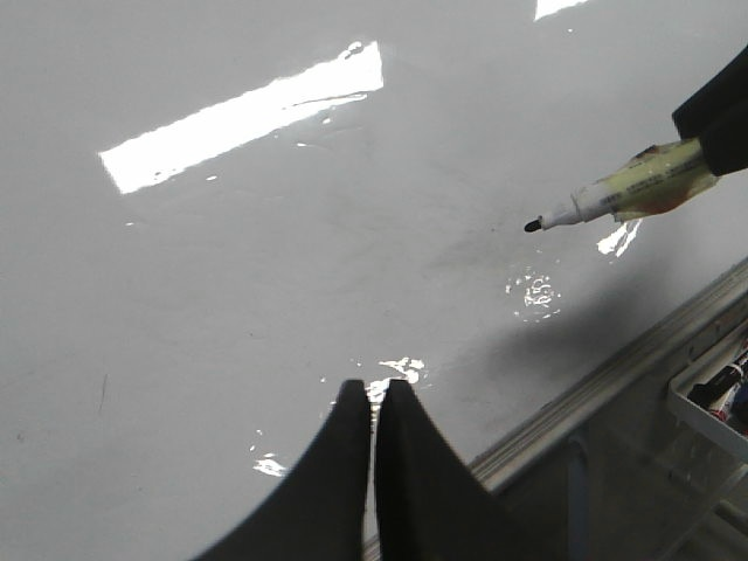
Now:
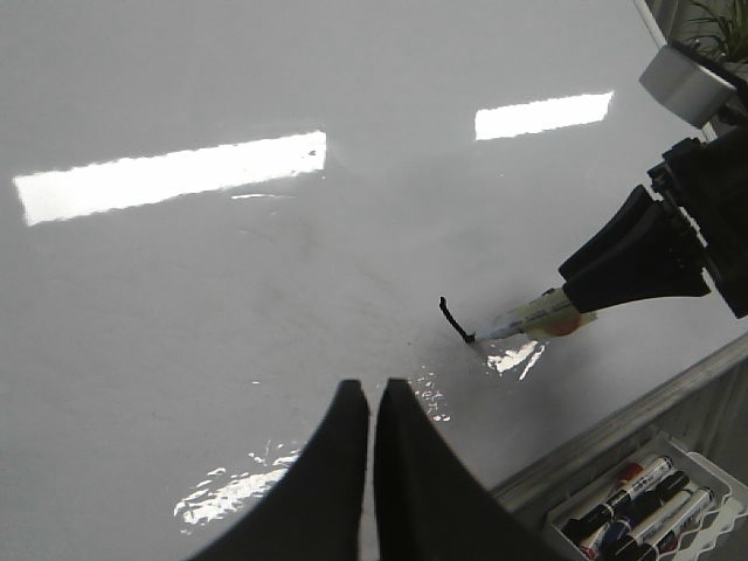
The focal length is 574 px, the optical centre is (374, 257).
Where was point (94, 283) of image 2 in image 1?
[169, 220]
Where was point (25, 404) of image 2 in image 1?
[133, 342]
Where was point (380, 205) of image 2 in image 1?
[438, 89]
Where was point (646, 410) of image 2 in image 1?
out of view
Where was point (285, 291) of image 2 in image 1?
[355, 198]
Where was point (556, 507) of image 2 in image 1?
[678, 375]
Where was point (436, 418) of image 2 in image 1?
[538, 302]
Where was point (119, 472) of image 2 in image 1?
[232, 391]
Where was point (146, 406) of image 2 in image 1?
[243, 328]
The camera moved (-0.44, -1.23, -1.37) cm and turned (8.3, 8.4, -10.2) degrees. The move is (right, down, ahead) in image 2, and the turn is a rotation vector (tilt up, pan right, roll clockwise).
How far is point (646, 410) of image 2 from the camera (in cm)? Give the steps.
In image 1: out of view, so can't triangulate
Depth by eye ≈ 45.0 cm
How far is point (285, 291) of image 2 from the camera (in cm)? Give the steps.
In image 1: (355, 198)
Lens distortion: small
Without the rotation = (355, 198) rotated by (-8.3, -8.4, 10.2) degrees = (274, 271)
Disparity in y = 271 − 291 = -20 px
Pixels from centre = 271 − 257 = 14 px
Depth = (focal length × move down − pixels from centre × move ahead) ÷ disparity = (574 × (-1.23) − 14 × (-1.37)) ÷ (-20) = (-706.02 − (-19.18)) ÷ (-20) = -686.84 ÷ (-20) = 34.3 cm
